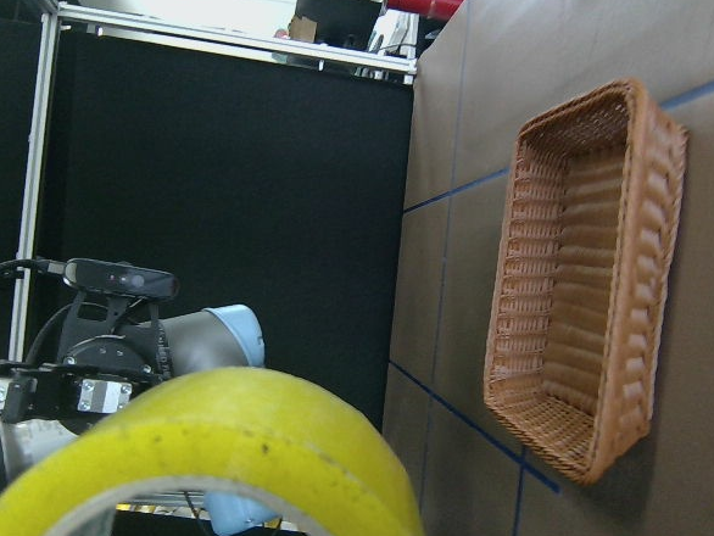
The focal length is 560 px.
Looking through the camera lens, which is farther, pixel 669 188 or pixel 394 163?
pixel 394 163

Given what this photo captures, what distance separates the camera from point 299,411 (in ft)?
0.39

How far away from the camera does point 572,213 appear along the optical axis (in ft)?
2.12

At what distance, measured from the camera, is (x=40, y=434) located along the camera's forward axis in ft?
1.27

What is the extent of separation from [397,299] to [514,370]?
0.82 m

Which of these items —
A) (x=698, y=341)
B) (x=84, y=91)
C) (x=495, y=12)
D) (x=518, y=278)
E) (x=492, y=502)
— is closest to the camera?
(x=698, y=341)

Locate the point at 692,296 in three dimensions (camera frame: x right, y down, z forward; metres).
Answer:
(0.272, 0.023, 0.459)

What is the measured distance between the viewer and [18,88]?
142.3 cm

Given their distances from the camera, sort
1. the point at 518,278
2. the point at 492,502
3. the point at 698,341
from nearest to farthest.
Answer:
the point at 698,341 < the point at 518,278 < the point at 492,502

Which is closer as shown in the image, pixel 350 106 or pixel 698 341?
pixel 698 341

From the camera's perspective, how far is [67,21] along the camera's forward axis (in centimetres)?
144.1

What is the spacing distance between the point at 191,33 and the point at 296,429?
1538 mm

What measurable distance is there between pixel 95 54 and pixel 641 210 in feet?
4.78

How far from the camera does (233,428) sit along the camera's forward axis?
10.4cm

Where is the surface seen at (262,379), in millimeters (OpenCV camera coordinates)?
(-23, 27, 136)

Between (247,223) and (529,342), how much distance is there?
39.48 inches

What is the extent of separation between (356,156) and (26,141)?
2.783 ft

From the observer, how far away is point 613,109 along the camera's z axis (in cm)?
50.6

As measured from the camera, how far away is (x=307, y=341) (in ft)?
5.03

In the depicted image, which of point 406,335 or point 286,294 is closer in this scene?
point 406,335

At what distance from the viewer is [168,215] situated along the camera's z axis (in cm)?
149.3

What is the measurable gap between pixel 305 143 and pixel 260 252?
32.4 cm

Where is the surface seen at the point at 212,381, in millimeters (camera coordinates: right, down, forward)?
(-33, 26, 130)
